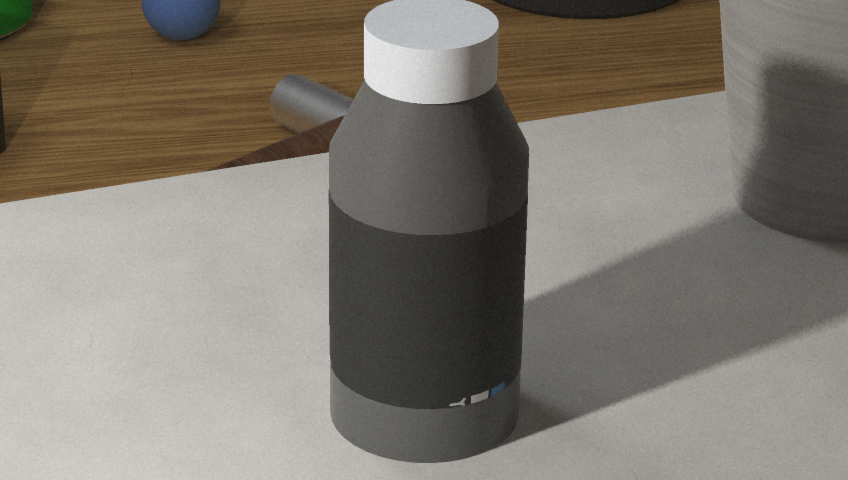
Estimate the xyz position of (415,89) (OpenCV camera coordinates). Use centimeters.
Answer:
(-0.2, -3.3, 53.5)

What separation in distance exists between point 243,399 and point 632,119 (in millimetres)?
193

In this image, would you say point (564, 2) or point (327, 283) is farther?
point (564, 2)

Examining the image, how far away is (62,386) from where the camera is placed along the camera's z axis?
599 mm

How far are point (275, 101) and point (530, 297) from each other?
1.961 ft

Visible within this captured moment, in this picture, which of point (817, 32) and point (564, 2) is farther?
point (564, 2)

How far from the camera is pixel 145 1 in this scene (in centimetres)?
131.4

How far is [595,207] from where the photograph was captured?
0.687 m

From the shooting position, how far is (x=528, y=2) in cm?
136.5

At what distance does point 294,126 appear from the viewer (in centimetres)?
122.0

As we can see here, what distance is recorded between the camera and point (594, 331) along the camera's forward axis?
62.6 cm

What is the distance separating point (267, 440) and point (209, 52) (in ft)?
2.485

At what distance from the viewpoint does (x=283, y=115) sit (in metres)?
1.222

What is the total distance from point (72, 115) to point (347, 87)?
0.474 feet

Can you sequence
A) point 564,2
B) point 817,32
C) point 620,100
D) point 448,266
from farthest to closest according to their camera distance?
1. point 564,2
2. point 620,100
3. point 817,32
4. point 448,266

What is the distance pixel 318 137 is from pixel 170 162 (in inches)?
3.16

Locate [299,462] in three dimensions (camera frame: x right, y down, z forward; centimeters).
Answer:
(-2.9, 5.2, 57.1)

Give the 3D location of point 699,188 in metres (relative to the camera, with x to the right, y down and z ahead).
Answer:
(0.079, -0.015, 0.698)

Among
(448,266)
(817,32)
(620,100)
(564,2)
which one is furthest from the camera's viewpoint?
(564,2)

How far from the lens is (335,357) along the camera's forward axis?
22.62 inches

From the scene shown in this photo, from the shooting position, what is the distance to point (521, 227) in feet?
1.832

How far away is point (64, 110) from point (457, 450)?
716mm
